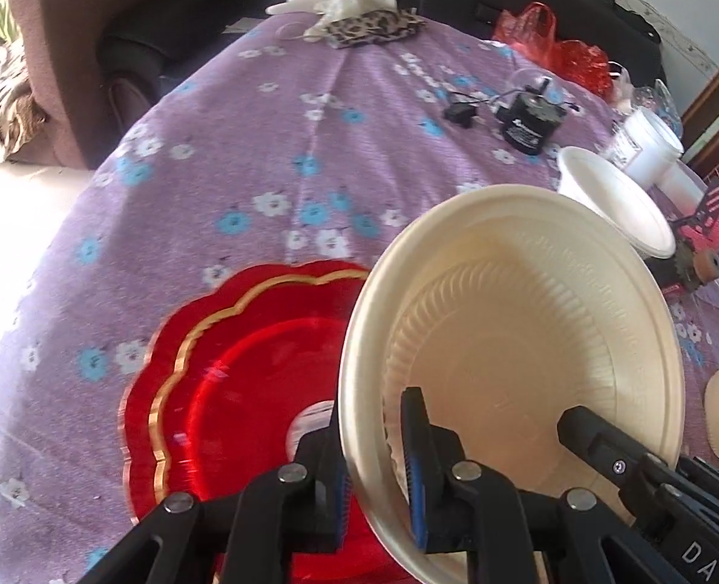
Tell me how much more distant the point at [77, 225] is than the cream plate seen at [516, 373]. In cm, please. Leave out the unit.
8.6

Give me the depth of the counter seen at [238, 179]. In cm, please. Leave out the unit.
27.6

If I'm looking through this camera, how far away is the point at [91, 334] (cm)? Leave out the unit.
19.9

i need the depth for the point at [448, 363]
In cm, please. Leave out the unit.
13.7

